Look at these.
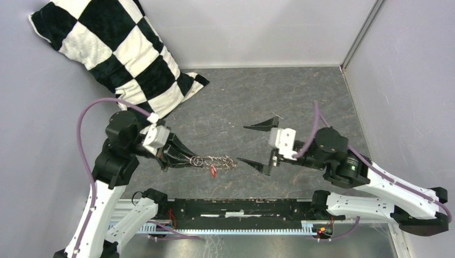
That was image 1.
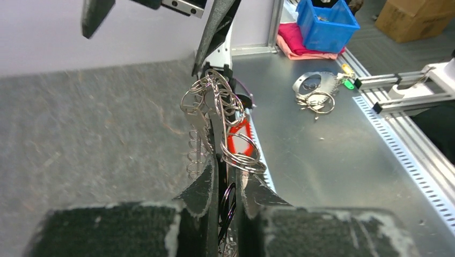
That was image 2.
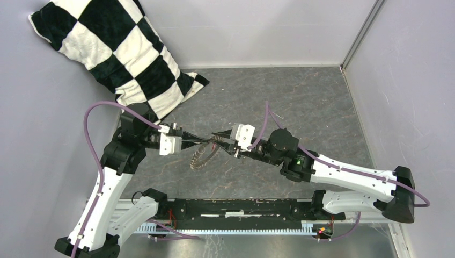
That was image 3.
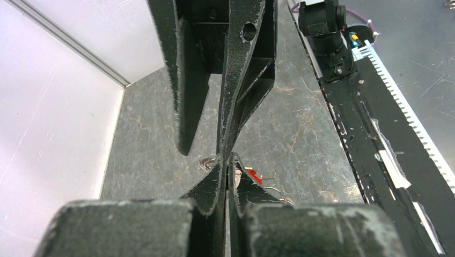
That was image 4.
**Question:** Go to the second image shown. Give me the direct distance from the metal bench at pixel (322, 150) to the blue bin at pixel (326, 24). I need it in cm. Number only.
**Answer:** 43.4

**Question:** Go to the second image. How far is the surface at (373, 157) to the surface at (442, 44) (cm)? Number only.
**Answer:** 290.2

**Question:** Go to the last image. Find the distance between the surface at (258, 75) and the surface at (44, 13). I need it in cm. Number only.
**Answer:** 91.6

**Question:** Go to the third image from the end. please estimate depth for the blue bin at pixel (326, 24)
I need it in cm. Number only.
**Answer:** 75.3

